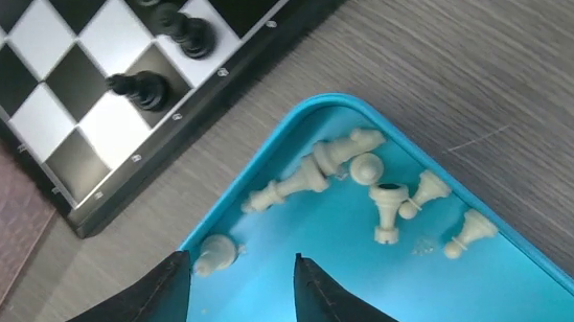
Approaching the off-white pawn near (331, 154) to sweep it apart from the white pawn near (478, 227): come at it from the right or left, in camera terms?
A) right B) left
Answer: A
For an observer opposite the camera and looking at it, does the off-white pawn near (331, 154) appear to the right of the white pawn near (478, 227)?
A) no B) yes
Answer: B
